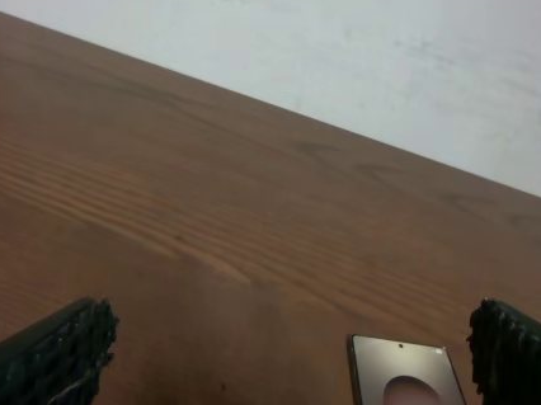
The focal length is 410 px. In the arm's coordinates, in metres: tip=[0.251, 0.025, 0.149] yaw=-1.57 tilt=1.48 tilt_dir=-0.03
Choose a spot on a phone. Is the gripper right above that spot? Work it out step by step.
Phone: pixel (401, 372)
Going straight down, the gripper lands: below the picture
Error right in the picture ~ 0.122 m
Error up in the picture ~ 0.104 m
Picture right, in the arm's axes = (cos(yaw), sin(yaw)) = (cos(-1.57), sin(-1.57)) = (0.001, -1.000)
Picture up, in the arm's axes = (-sin(yaw), cos(yaw)) = (1.000, 0.001)
Move = error right * picture right + error up * picture up = 0.122 * (0.001, -1.000) + 0.104 * (1.000, 0.001) = (0.104, -0.122) m
Target = tip + move = (0.251, 0.025) + (0.104, -0.122) = (0.355, -0.097) m
Distance to move = sqrt(0.104**2 + (-0.122)**2) = 0.160 m
Lined up (within 0.02 m)? 0.160 >= 0.02, so no
